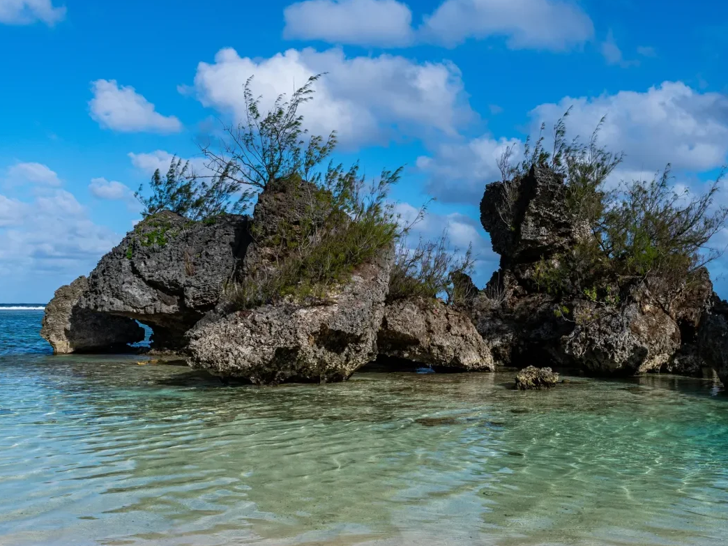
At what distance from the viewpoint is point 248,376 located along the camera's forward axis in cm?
1787

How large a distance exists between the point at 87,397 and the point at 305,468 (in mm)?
8584

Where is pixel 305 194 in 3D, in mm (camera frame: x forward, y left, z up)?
(20894, 1538, 2139)

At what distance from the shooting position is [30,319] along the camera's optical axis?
76858 millimetres

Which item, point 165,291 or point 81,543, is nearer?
point 81,543

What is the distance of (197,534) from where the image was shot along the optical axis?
6.66m

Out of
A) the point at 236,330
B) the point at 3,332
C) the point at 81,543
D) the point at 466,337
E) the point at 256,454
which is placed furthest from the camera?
the point at 3,332

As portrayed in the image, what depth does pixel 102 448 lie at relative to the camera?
10.5 m

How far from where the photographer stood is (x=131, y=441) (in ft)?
36.1

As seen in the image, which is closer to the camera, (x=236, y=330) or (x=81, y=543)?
(x=81, y=543)

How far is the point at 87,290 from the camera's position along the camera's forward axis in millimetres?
24746

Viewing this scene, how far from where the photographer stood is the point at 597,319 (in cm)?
2053

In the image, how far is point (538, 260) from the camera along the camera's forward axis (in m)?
23.4

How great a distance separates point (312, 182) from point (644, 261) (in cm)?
999

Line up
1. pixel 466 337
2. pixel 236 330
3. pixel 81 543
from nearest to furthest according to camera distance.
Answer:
pixel 81 543 < pixel 236 330 < pixel 466 337

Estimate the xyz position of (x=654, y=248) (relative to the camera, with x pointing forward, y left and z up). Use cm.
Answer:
(2127, -871, 74)

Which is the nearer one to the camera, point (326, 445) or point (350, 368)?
point (326, 445)

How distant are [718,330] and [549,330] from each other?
5.48m

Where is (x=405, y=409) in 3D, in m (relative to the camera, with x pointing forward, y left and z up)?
(14.02, -0.81, -2.61)

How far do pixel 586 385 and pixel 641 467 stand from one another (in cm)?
906

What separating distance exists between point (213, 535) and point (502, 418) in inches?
293

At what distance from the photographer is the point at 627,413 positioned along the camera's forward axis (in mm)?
13493

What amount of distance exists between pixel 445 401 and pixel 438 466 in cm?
605
